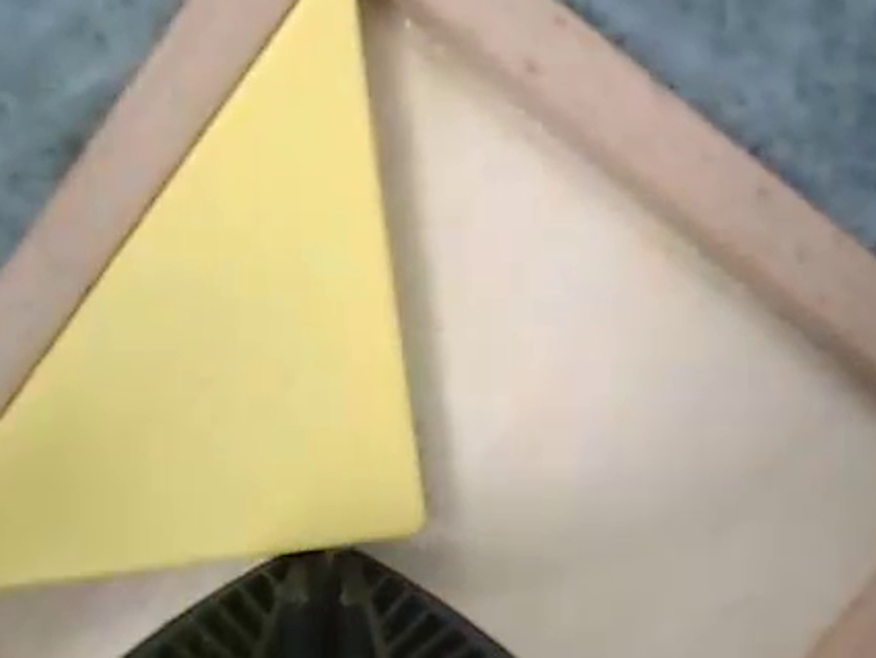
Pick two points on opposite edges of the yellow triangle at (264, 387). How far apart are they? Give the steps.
Real span ≈ 4.9 cm
Edge pixels: (103, 273), (424, 501)
Span in pixels = √((424 - 103)² + (501 - 273)²) = 394 px
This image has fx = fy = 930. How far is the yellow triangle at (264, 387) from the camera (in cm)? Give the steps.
Distance = focal length · real span / span in pixels = 930 · 4.9 / 394 = 11.6 cm
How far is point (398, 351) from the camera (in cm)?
11.3
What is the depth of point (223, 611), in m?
0.11
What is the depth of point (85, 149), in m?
0.12
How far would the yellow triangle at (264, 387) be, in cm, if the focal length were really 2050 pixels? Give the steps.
Distance = focal length · real span / span in pixels = 2050 · 4.9 / 394 = 25.5 cm
